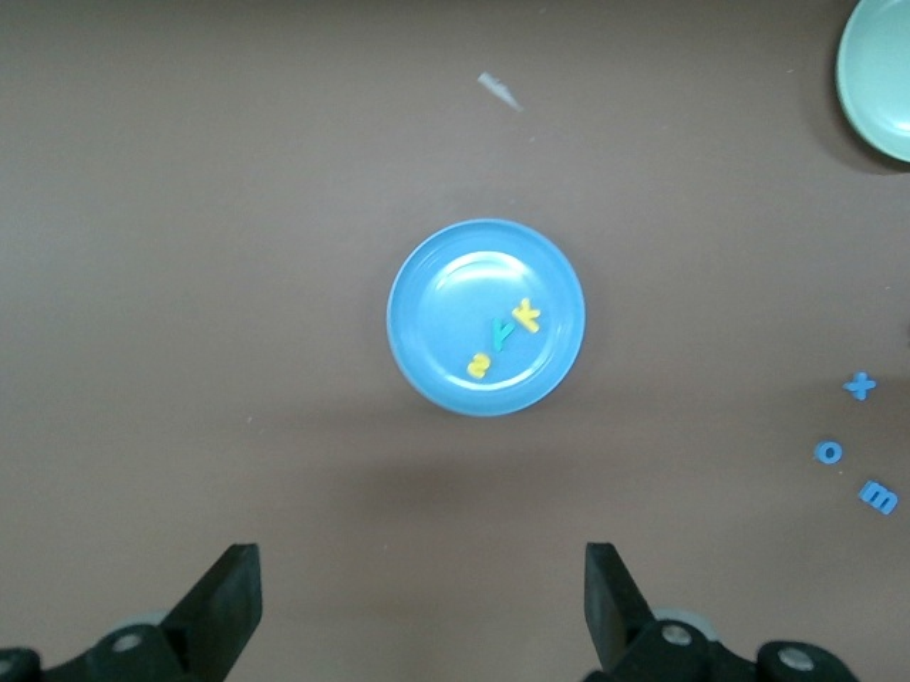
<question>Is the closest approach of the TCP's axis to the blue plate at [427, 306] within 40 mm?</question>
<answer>Nope.</answer>
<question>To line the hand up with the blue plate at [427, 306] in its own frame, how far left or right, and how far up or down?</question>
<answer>Left 0.9 in, up 2.7 in.</answer>
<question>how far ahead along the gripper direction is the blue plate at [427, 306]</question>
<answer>16.0 in.</answer>
